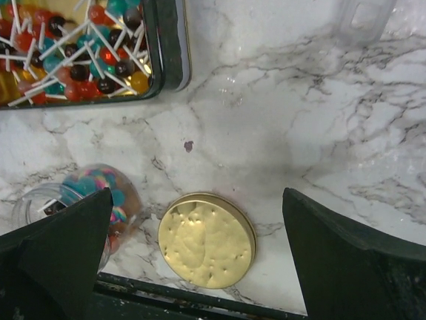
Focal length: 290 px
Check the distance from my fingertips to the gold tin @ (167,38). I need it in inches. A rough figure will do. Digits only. 4
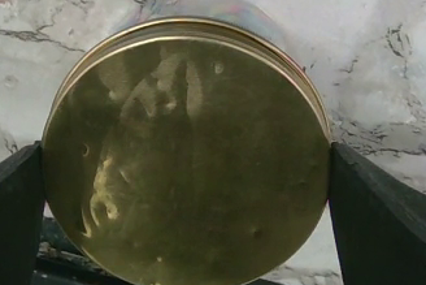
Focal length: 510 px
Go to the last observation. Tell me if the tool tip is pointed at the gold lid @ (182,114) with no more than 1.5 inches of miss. Yes.
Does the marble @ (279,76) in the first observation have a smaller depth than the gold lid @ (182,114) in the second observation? No.
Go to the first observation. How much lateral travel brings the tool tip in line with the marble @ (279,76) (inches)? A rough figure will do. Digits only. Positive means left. -2
